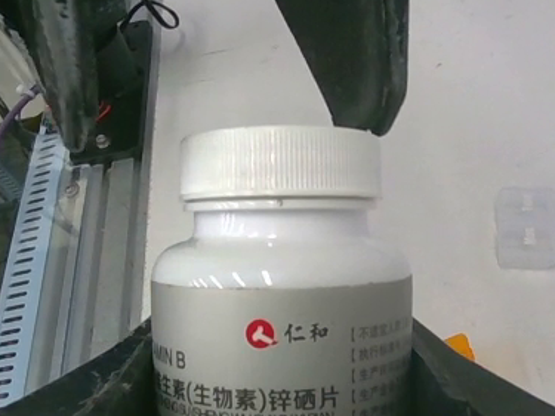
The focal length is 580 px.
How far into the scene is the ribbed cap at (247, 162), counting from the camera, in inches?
Maybe 3.7 in.
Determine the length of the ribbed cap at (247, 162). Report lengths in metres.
It's about 0.035 m long.
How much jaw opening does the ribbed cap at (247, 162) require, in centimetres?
1.2 cm wide.
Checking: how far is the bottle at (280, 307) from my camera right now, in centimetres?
It's 8.9 cm away.
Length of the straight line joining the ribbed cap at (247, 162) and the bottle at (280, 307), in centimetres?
2.4 cm
